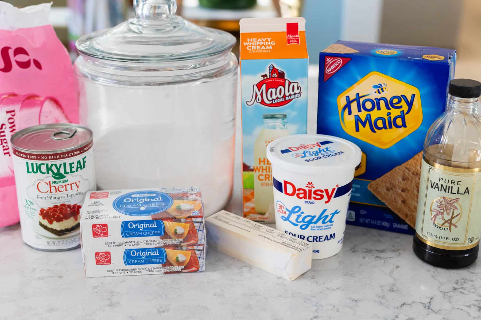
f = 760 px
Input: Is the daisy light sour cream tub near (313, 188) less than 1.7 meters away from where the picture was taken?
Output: yes
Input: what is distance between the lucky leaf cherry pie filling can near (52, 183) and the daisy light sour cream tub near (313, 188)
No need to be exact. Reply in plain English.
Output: Roughly 0.26 meters.
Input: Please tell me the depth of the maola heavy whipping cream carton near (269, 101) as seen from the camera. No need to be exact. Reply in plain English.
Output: Estimated at 0.80 meters.
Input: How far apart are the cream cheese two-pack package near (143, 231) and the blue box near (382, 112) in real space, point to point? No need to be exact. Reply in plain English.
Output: roughly 0.28 meters
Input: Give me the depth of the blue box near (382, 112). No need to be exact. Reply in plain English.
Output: 0.79 meters.
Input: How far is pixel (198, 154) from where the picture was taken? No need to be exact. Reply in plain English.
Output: Estimated at 0.81 meters.
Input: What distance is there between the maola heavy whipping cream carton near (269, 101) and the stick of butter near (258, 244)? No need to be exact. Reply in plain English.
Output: I get 0.15 meters.
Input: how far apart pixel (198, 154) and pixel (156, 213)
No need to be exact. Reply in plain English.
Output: Roughly 0.10 meters.
